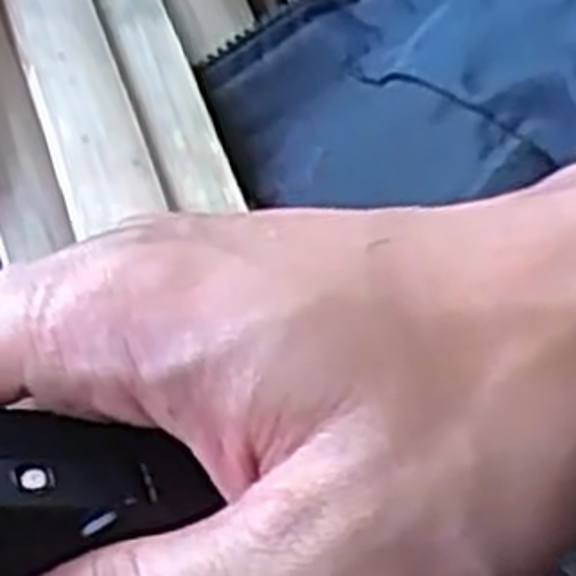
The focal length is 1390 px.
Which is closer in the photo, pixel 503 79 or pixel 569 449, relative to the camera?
pixel 569 449

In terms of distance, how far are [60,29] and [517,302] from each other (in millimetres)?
231

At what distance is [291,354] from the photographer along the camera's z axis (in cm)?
19.4

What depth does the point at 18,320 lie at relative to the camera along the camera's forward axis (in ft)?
0.664

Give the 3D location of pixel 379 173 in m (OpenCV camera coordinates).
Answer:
(0.023, -0.030, 0.358)

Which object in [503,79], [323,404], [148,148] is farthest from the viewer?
[148,148]

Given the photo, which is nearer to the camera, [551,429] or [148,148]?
[551,429]

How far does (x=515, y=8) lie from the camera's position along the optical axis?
1.158ft

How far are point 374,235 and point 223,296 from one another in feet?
0.093

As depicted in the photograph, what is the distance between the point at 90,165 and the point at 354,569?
0.201 m

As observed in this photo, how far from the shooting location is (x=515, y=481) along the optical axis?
19.6 centimetres

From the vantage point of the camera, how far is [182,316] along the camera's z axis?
0.647 feet

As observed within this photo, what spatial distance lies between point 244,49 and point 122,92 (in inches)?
1.85

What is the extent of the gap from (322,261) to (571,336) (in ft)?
0.122

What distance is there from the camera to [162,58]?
0.405 meters

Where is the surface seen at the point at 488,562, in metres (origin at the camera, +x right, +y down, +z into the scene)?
(0.028, 0.038, 0.195)

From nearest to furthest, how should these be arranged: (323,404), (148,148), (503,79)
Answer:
(323,404) < (503,79) < (148,148)

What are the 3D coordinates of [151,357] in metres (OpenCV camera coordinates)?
(-0.019, 0.010, 0.197)

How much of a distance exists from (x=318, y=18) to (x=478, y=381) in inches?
9.48

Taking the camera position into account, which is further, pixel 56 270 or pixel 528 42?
pixel 528 42

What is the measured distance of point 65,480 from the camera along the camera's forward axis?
20.5cm

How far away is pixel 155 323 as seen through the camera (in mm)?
198

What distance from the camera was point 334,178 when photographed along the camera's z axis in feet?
1.235
